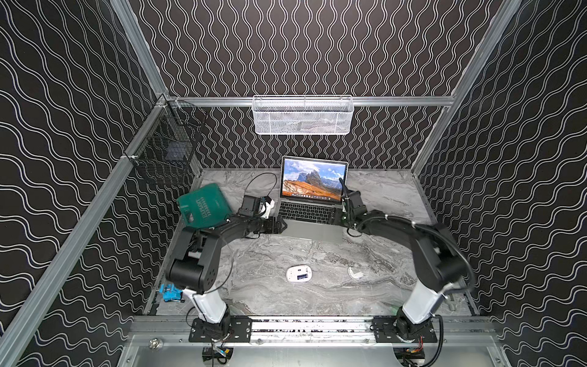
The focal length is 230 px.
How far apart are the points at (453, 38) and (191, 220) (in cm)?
121.6
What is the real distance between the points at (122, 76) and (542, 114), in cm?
123.1
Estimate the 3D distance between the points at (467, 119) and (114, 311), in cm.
140.0
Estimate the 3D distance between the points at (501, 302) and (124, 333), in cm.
121.2
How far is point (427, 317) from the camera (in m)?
0.633
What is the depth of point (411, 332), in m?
0.658
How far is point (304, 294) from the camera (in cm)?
83.6
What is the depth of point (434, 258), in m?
0.498
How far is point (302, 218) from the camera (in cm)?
102.4
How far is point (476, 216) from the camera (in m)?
0.834
